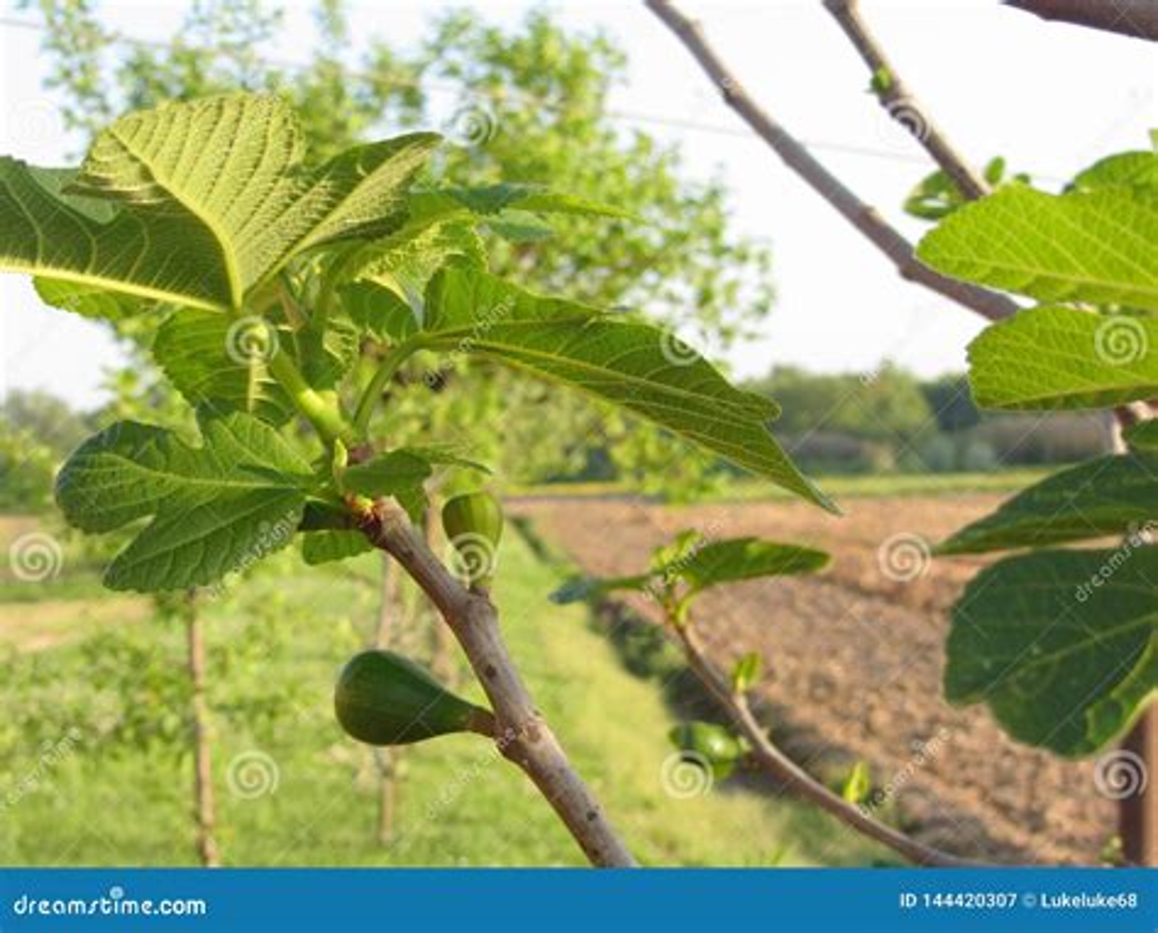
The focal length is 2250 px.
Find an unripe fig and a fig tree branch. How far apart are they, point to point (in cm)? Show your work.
Unripe fig: at (401, 702), depth ≈ 53.7 cm
Fig tree branch: at (502, 682), depth ≈ 51.0 cm
Difference in the image plane ≈ 2.6 cm
Depth difference = 53.7 - 51.0 = 2.7 cm
Straight-line distance = √(difference in the image plane² + depth difference²) = √(2.6² + 2.7²) = 3.7 cm
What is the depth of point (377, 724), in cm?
53.8
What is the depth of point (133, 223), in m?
0.524
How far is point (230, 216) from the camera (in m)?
0.520
